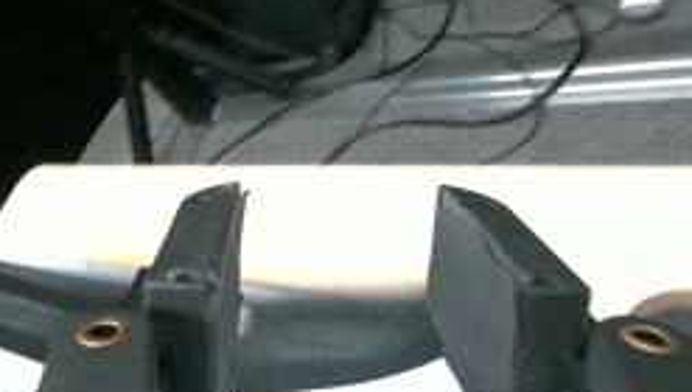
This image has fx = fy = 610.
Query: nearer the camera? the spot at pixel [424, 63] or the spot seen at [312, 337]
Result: the spot seen at [312, 337]
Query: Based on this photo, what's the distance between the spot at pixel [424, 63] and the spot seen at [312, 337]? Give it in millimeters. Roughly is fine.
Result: 1110 millimetres
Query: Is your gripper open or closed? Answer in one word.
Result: Open
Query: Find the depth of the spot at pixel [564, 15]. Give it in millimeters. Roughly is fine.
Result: 1241 millimetres
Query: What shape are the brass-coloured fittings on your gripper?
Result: They are round rings with a hole in the middle.
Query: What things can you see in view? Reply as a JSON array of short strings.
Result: ["two dark gripper fingers", "brass-coloured rings", "bright white surface", "black cables", "grey floor", "shiny metal strips"]
